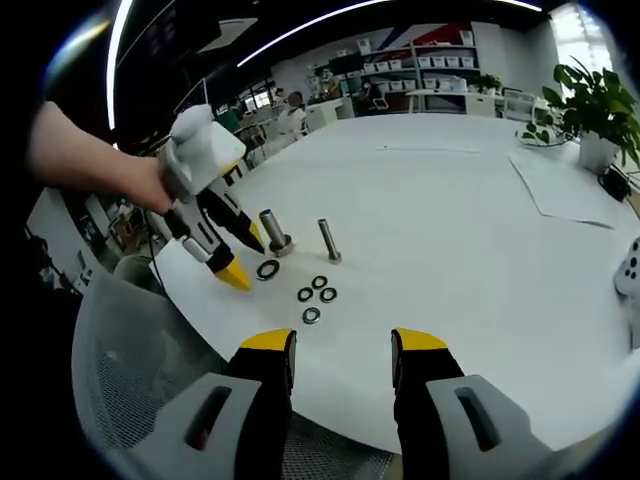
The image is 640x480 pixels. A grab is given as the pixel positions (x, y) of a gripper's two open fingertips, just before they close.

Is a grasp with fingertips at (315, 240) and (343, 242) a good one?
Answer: Yes

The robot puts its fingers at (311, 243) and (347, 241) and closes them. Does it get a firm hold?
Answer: Yes

